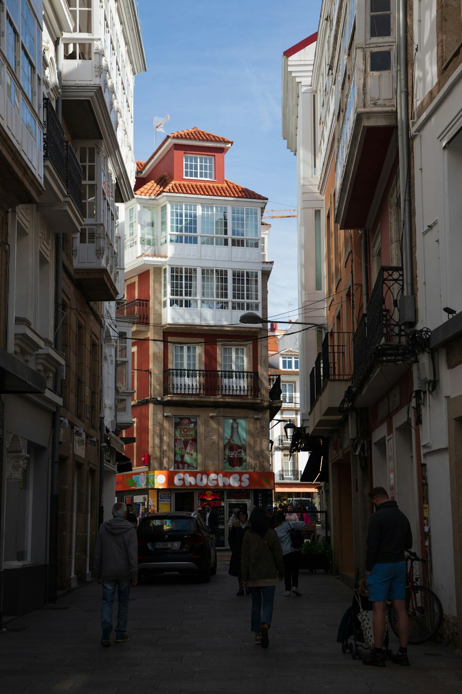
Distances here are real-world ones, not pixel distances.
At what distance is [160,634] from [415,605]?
10.8ft

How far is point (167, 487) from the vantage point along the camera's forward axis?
4294cm

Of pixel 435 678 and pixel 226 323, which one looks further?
pixel 226 323

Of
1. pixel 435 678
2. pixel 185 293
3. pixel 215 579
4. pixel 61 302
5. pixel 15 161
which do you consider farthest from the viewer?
pixel 185 293

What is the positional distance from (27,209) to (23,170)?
3232mm

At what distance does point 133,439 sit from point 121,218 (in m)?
9.57

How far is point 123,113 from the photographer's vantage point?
2505 centimetres

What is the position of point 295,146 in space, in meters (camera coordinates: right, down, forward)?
(2.64, -8.14, 37.19)

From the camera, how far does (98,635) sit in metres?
11.9

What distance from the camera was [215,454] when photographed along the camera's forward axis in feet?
143

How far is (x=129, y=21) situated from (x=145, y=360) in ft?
68.7

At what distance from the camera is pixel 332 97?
945 inches

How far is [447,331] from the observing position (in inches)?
412

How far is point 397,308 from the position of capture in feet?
43.3

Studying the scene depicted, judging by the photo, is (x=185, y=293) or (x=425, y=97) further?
(x=185, y=293)

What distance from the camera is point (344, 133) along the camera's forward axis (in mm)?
15781

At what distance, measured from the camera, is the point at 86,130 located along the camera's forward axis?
66.7ft

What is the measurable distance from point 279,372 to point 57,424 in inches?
2352

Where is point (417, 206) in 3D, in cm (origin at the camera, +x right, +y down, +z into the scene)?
(249, -188, 1218)

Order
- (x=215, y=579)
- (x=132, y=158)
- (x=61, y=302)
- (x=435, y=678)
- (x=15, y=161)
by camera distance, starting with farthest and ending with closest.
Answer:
(x=132, y=158)
(x=215, y=579)
(x=61, y=302)
(x=15, y=161)
(x=435, y=678)

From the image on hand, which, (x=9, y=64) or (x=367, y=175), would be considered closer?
(x=9, y=64)

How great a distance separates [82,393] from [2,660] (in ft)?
38.8

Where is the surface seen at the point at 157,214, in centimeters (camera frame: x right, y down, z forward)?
(-366, -659, 4559)
